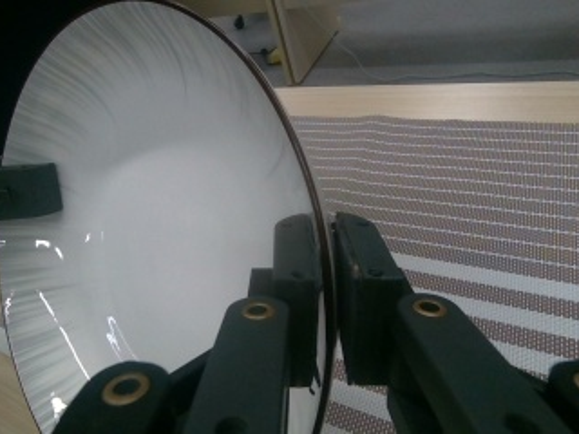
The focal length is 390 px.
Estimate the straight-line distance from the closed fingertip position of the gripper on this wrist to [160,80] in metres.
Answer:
0.088

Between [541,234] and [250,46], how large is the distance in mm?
2151

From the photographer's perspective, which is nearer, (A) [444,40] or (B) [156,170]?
(B) [156,170]

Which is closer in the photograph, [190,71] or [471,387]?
[471,387]

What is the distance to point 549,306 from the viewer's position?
0.708 ft

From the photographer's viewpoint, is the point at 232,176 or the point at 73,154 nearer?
the point at 232,176

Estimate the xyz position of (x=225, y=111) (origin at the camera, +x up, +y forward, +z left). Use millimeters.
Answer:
(36, 134, 22)

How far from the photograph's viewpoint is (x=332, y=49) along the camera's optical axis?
1939 mm

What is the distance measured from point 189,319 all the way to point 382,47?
1945 mm

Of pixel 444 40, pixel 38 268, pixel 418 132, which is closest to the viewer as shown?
pixel 38 268

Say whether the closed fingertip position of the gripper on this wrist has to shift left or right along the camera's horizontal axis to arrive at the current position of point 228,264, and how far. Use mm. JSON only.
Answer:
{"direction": "left", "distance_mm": 33}

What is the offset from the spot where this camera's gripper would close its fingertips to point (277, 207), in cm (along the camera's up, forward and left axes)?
(1.0, 1.9, 1.2)

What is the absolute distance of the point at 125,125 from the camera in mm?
169

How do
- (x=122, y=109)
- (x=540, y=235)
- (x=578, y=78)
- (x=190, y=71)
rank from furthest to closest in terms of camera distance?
(x=578, y=78), (x=540, y=235), (x=122, y=109), (x=190, y=71)

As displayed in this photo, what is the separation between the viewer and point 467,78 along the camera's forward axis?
1519 millimetres

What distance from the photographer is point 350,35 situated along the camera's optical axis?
6.647 ft

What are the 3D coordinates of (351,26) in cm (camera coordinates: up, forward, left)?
(102.3, 210.1, -33.4)

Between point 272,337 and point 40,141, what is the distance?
0.167m

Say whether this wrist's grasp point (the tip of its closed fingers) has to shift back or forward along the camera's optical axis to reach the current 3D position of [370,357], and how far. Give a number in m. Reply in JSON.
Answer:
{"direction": "back", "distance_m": 0.036}

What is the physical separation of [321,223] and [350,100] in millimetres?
347

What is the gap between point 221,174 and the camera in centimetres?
15.5

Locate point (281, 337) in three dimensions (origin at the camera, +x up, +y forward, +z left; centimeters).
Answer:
(-1.9, 6.2, 0.1)

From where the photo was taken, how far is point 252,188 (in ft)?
0.465

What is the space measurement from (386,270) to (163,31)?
103 millimetres

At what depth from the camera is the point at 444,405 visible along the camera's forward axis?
53 mm

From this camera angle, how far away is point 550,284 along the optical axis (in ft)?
0.735

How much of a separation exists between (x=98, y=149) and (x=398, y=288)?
15.4 cm
